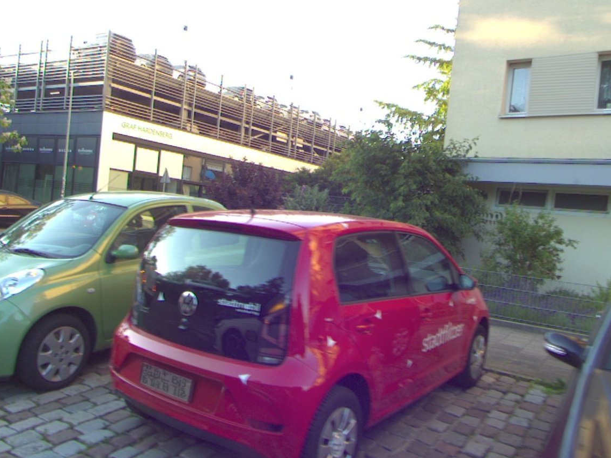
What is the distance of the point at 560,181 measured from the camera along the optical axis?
35.8 ft

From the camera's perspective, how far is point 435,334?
385cm

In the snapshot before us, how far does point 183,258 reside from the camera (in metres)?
3.56

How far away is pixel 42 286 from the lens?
3.97 metres

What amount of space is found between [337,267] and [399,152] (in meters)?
9.31

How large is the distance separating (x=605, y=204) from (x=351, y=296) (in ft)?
33.4

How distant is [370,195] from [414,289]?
8295 millimetres

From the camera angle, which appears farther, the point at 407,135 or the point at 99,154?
the point at 99,154

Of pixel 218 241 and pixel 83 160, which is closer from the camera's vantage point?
pixel 218 241

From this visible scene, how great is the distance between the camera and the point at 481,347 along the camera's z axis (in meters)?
4.82

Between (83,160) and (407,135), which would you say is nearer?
(407,135)

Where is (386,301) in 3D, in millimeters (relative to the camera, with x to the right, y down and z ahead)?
(502, 436, 3291)

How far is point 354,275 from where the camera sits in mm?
3062

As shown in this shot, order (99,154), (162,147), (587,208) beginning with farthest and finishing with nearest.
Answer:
(162,147) > (99,154) > (587,208)

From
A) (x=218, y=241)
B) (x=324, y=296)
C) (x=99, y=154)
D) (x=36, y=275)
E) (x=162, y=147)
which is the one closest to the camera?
(x=324, y=296)

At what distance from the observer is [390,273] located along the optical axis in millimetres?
3554

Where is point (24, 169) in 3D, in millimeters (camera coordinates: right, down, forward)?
(-19085, -3903, 35649)

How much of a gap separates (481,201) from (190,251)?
10058 mm

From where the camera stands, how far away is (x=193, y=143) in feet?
106

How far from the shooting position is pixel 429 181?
11.6 metres

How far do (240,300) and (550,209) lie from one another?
9.73 meters

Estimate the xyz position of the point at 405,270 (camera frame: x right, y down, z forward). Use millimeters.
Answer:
(691, 277, 3667)

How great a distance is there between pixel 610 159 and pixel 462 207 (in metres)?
3.03
